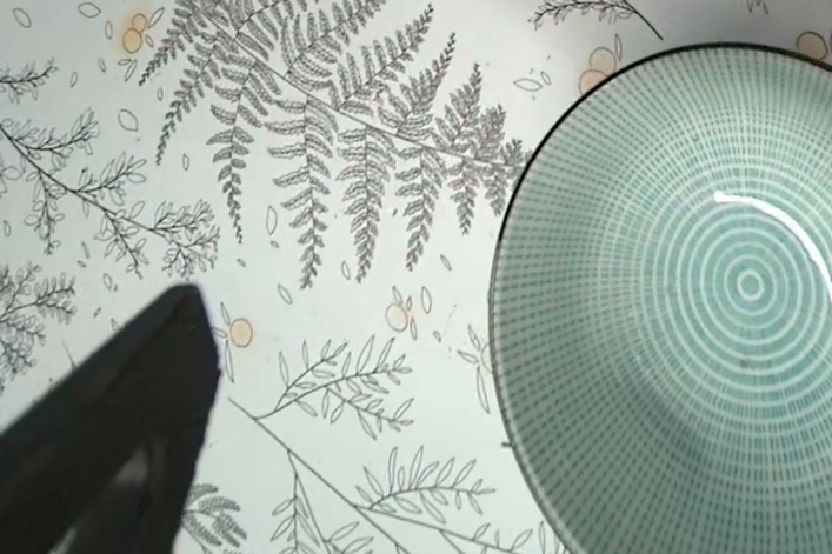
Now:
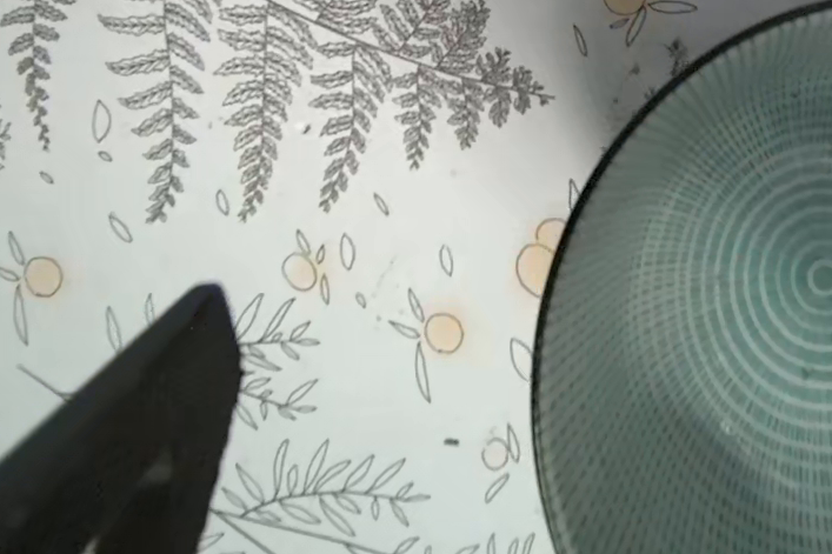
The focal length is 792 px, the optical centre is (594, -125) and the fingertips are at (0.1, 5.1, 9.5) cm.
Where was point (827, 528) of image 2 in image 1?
[759, 479]
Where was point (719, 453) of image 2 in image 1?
[679, 428]
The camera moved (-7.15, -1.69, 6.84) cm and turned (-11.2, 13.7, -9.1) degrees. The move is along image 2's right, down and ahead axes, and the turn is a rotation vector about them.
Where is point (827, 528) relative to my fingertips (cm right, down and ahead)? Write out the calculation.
Same point in image 1: (759, 479)
Lens distortion: small
Without the rotation = (759, 479) rotated by (11.2, -13.7, 9.1) degrees = (486, 262)
Parallax in x = 486 - 827 = -341 px
Pixels from centre = 486 - 594 = -108 px
Depth = (focal length * move right - pixels from centre * move ahead) / parallax = (792 * (-7.15) - (-108) * 6.84) / (-341) = (-5662.8 - (-738.72)) / (-341) = -4924.08 / (-341) = 14.4 cm
Right of the camera ~ 4.2 cm
Down from the camera ~ 11.1 cm
Offset = (right, down, depth) - fingertips = (4.2, 11.1, 14.4) - (0.1, 5.1, 9.5) = (4.1, 6.0, 4.9) cm
Would the fingertips close on that exact spot? no
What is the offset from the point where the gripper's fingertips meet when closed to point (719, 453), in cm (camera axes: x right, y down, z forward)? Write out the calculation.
Same point in image 1: (679, 428)
Lens distortion: small
Without the rotation = (679, 428) rotated by (11.2, -13.7, 9.1) degrees = (421, 221)
Parallax in x = 421 - 719 = -298 px
Pixels from centre = 421 - 594 = -173 px
Depth = (focal length * move right - pixels from centre * move ahead) / parallax = (792 * (-7.15) - (-173) * 6.84) / (-298) = (-5662.8 - (-1183.32)) / (-298) = -4479.48 / (-298) = 15.0 cm
Right of the camera ~ 2.4 cm
Down from the camera ~ 10.2 cm
Offset = (right, down, depth) - fingertips = (2.4, 10.2, 15.0) - (0.1, 5.1, 9.5) = (2.3, 5.1, 5.5) cm
Would the fingertips close on that exact spot? no
